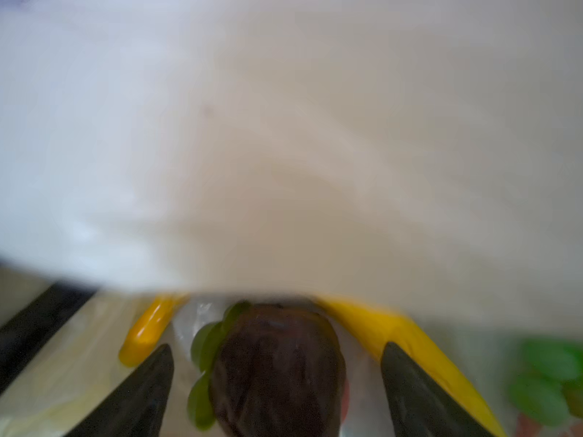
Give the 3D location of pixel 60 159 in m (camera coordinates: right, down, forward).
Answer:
(-0.158, -0.038, 0.159)

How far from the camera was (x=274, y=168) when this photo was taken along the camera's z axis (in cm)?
16.1

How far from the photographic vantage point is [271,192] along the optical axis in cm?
15.7

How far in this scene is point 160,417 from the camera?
83 mm

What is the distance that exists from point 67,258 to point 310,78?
0.642 feet

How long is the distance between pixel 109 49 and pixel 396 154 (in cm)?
22.5

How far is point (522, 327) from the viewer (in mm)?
142

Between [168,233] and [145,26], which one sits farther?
[145,26]

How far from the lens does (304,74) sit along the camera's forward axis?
0.177m

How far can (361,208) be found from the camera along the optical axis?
0.156 metres

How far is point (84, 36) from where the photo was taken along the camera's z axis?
182 millimetres

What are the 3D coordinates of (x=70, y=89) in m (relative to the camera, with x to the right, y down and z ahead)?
(-0.163, -0.089, 0.171)

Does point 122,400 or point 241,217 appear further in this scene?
point 241,217

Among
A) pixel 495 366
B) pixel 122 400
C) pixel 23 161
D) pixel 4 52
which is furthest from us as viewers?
pixel 4 52

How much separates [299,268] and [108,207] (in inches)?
5.05

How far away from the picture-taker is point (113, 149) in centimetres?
16.1

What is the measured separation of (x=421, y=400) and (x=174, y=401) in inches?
4.85
